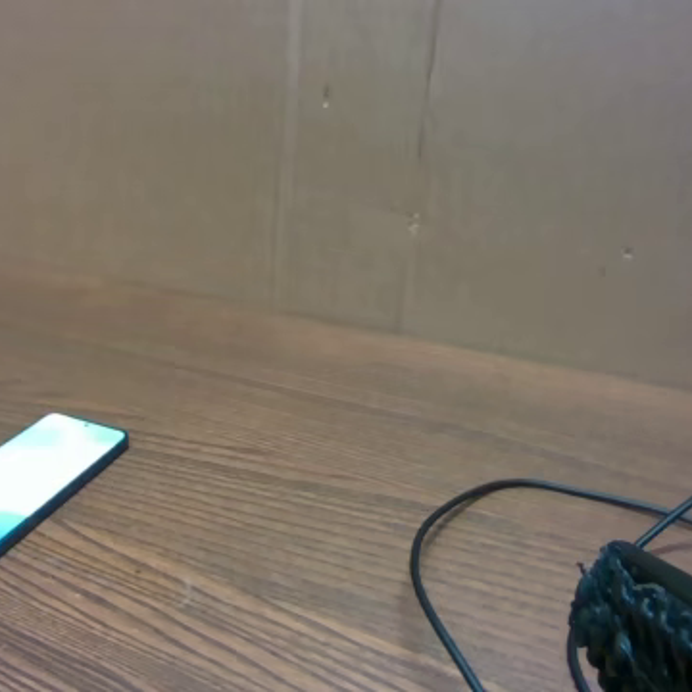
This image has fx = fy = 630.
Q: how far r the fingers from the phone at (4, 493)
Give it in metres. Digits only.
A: 0.348
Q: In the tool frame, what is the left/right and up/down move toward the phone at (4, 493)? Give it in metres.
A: 0.181 to the left; 0.175 down
